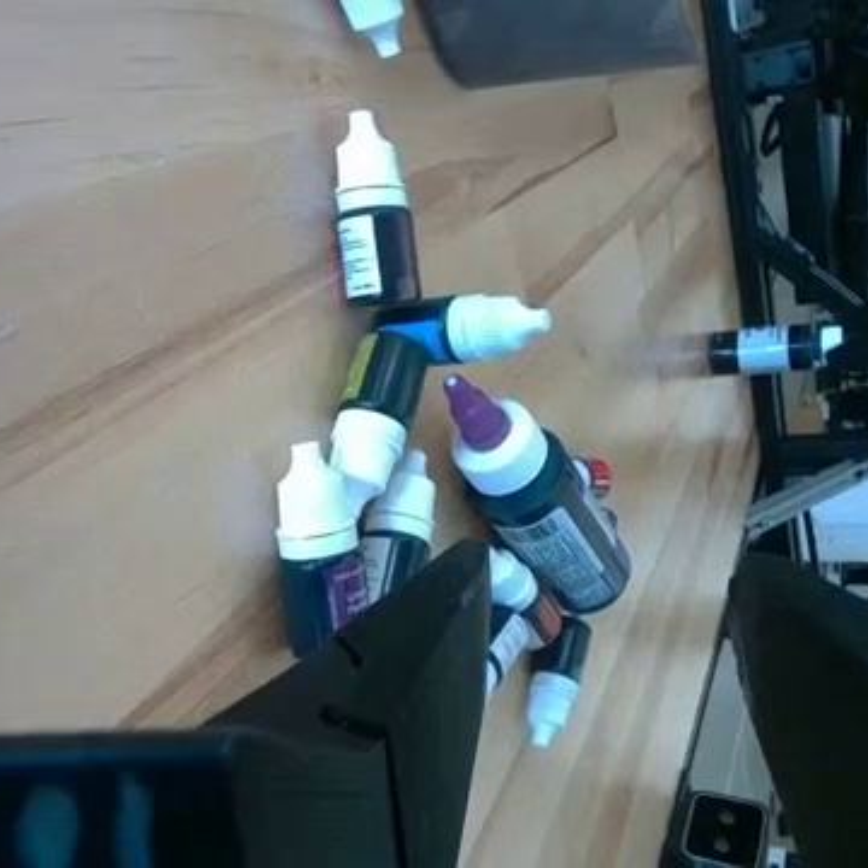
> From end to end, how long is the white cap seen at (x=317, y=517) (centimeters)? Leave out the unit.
2.2
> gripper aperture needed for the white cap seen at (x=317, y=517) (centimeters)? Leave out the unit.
1.3
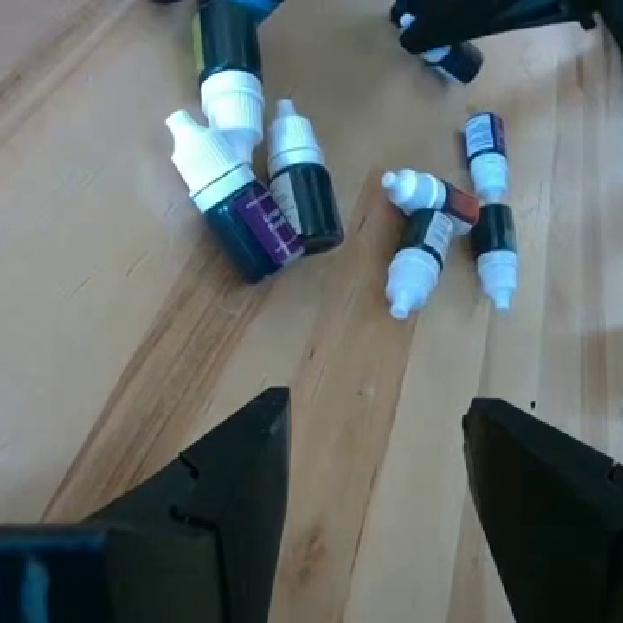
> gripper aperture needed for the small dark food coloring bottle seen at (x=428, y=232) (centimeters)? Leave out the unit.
1.3
